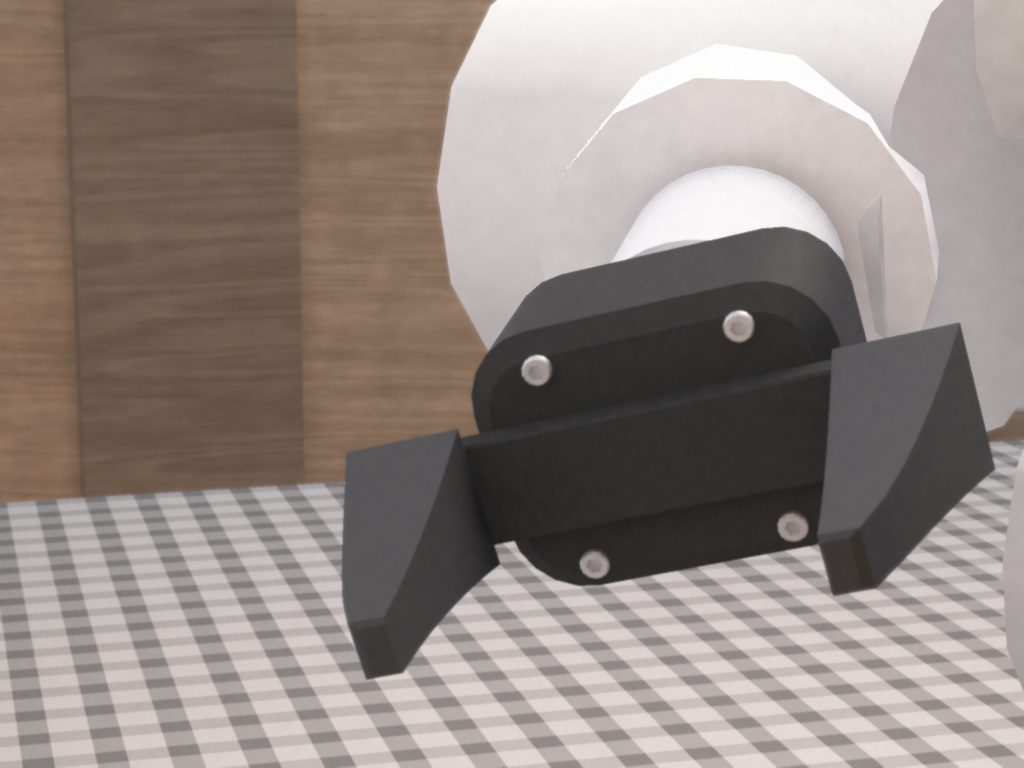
How much larger is the depth of pixel [519, 282] than that of pixel [394, 641]?
1: 28.4 centimetres
2: 19.3 centimetres
=> 2
Looking at this photo, what's the depth of pixel [964, 590]?
1: 51.5 centimetres
2: 107.8 centimetres
=> 2
Judging from the image, how far is pixel [964, 590] from pixel [1022, 654]?
1: 86.8 centimetres
2: 54.1 centimetres
=> 2
Tell me how far into the scene pixel [110, 521] sits, measured from the camera.
1: 85.7 centimetres
2: 120.9 centimetres
=> 2
